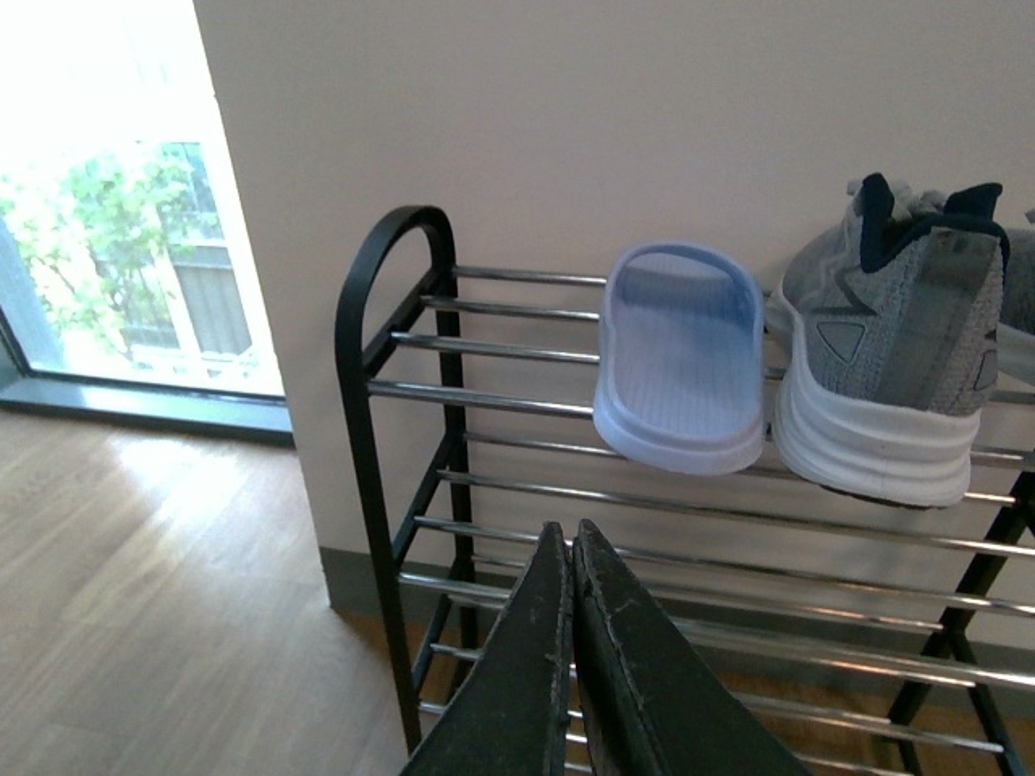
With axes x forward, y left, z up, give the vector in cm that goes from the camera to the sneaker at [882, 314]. 25.3, -14.4, 3.2
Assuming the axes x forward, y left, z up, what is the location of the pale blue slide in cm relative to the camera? 31.6, -7.8, -0.4
